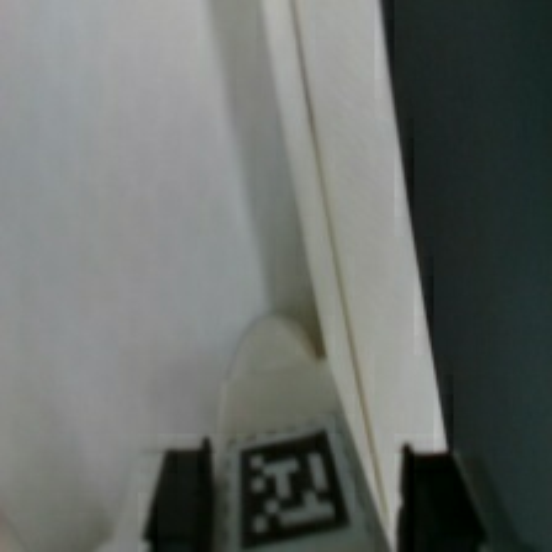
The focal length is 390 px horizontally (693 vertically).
Quick one: depth of the spot at pixel (417, 85)?
[A] 13.1 cm [B] 21.3 cm [C] 8.1 cm
A

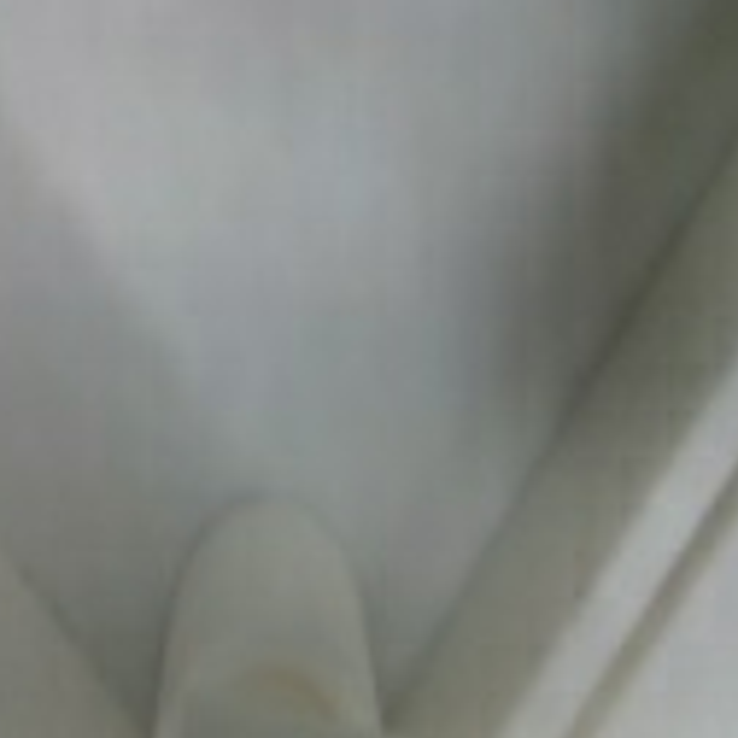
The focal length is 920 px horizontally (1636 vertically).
Quick one: depth of the spot at pixel (330, 178)?
[A] 20.8 cm [B] 14.1 cm [C] 6.5 cm [D] 9.6 cm
B

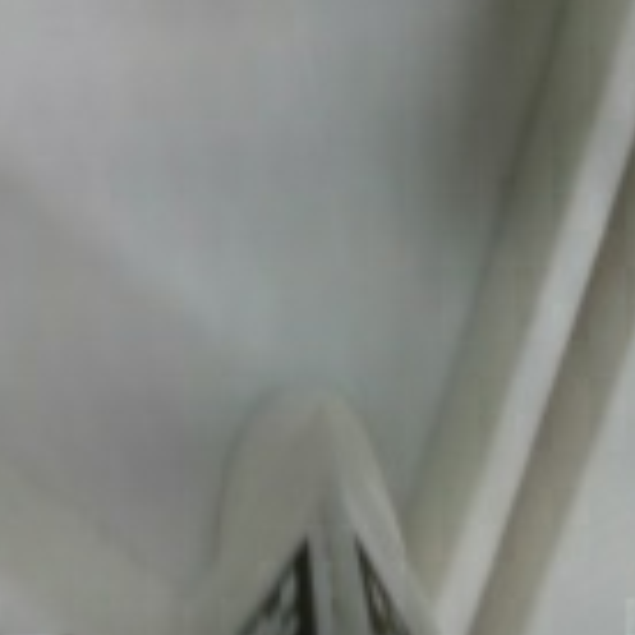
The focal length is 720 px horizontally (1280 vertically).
Quick one: depth of the spot at pixel (190, 39)?
[A] 22.9 cm [B] 13.8 cm
B

